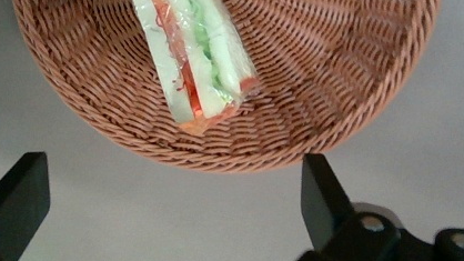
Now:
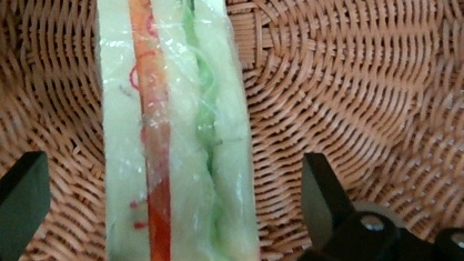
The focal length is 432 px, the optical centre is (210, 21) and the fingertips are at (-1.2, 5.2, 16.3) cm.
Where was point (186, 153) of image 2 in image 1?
[192, 49]
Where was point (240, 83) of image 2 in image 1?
[217, 6]
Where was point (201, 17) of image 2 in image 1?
out of view
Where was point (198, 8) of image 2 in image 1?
out of view
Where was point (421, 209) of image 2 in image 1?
[347, 86]
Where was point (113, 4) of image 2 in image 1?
out of view
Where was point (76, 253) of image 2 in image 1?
[150, 122]
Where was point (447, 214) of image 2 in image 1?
[361, 88]
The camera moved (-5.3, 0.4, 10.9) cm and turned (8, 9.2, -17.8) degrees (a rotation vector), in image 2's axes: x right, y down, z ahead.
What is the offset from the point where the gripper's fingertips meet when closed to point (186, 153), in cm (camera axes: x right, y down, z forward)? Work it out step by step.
In image 1: (192, 49)
Lens distortion: small
Without the rotation = (192, 49) rotated by (-8, -9.2, 17.8) degrees = (104, 93)
Shift in x = 104 - 186 = -82 px
Pixels from centre = 104 - 210 = -106 px
Depth = (focal length × move right - pixels from centre × move ahead) / shift = (432 × (-5.3) - (-106) × 10.9) / (-82) = (-2289.6 - (-1155.4)) / (-82) = -1134.2 / (-82) = 13.8 cm
Right of the camera = (x - centre x) × depth / focal length = (186 - 210) × 13.8 / 432 = -0.8 cm
Down from the camera = (y - centre y) × depth / focal length = (153 - 21) × 13.8 / 432 = 4.2 cm
Offset = (right, down, depth) - fingertips = (-0.8, 4.2, 13.8) - (-1.2, 5.2, 16.3) = (0.4, -1.0, -2.5) cm
Would closing now pinch that exact spot? maybe
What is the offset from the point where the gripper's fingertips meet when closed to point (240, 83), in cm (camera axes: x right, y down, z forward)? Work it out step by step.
In image 1: (217, 6)
Lens distortion: small
Without the rotation = (217, 6) rotated by (-8, -9.2, 17.8) degrees = (143, 58)
Shift in x = 143 - 240 = -97 px
Pixels from centre = 143 - 210 = -67 px
Depth = (focal length × move right - pixels from centre × move ahead) / shift = (432 × (-5.3) - (-67) × 10.9) / (-97) = (-2289.6 - (-730.3)) / (-97) = -1559.3 / (-97) = 16.1 cm
Right of the camera = (x - centre x) × depth / focal length = (240 - 210) × 16.1 / 432 = 1.1 cm
Down from the camera = (y - centre y) × depth / focal length = (83 - 21) × 16.1 / 432 = 2.3 cm
Offset = (right, down, depth) - fingertips = (1.1, 2.3, 16.1) - (-1.2, 5.2, 16.3) = (2.3, -2.9, -0.2) cm
Would closing now pinch that exact spot? no
